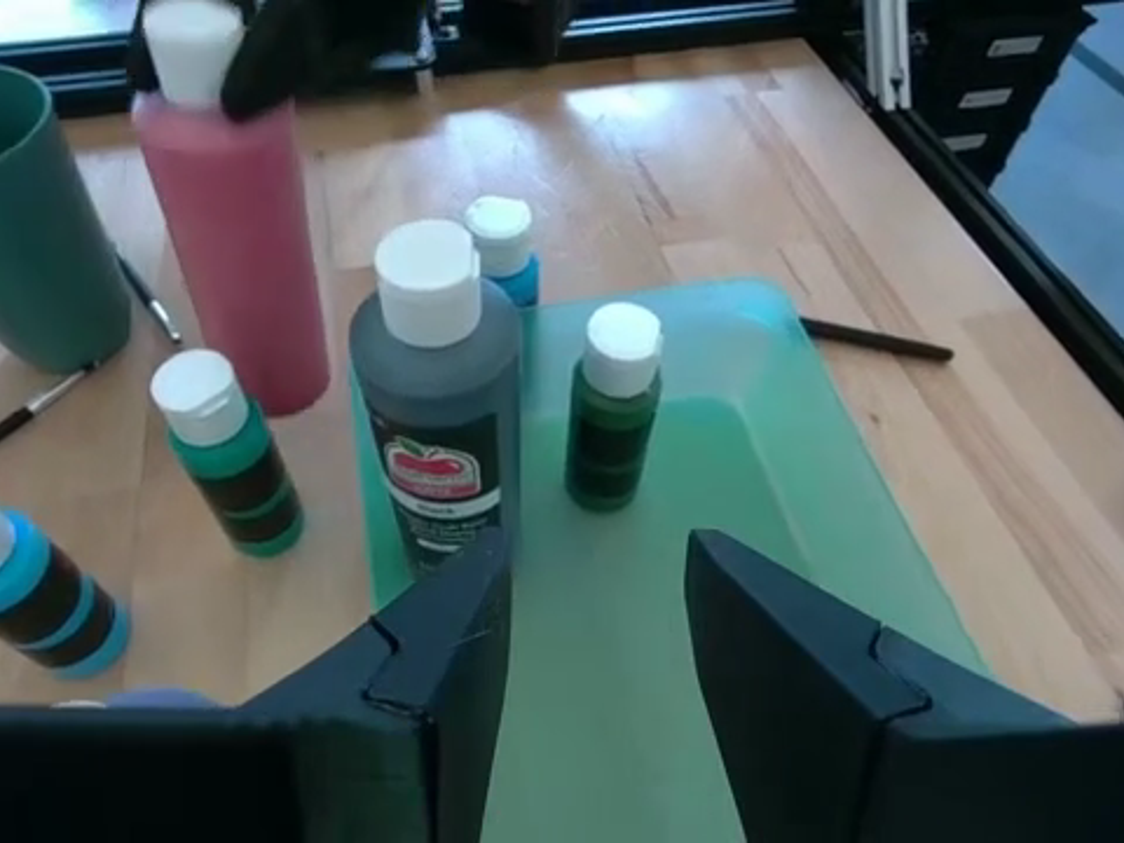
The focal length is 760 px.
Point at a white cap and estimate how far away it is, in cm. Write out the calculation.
Location: (422, 256)
Endpoints: (424, 220), (432, 347)
Size in pixels = sqrt((432 - 424)**2 + (347 - 220)**2) = 127 px
Physical size ~ 3.3 cm
Depth = focal length * physical size / size in pixels = 760 * 3.3 / 127 = 19.7 cm
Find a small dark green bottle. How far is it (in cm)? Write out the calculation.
Location: (617, 375)
Endpoints: (572, 401), (653, 412)
Size in pixels = sqrt((653 - 572)**2 + (412 - 401)**2) = 82 px
Physical size ~ 3.0 cm
Depth = focal length * physical size / size in pixels = 760 * 3.0 / 82 = 27.8 cm
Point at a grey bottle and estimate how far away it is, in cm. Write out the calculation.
Location: (434, 331)
Endpoints: (368, 411), (519, 369)
Size in pixels = sqrt((519 - 368)**2 + (411 - 369)**2) = 157 px
Physical size ~ 4.5 cm
Depth = focal length * physical size / size in pixels = 760 * 4.5 / 157 = 21.8 cm
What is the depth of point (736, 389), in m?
0.377
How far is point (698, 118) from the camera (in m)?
0.516
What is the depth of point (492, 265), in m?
0.308
